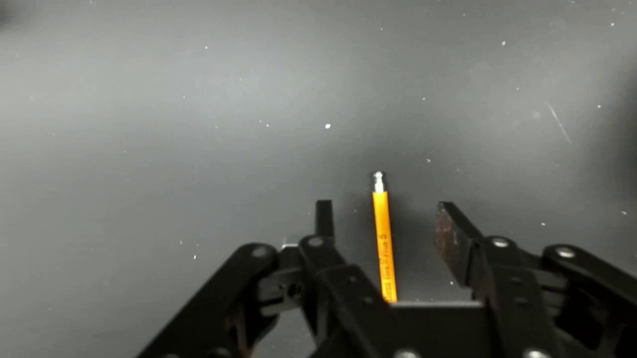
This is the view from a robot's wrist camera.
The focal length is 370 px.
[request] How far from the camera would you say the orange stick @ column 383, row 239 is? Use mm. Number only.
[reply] 210
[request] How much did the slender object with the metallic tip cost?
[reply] The price of that object cannot be determined from the photo.
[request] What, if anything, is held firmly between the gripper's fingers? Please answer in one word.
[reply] Nothing
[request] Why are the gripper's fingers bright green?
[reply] They are black, not green.
